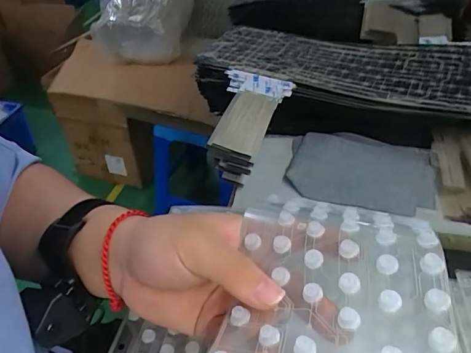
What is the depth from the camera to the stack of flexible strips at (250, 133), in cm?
44.2
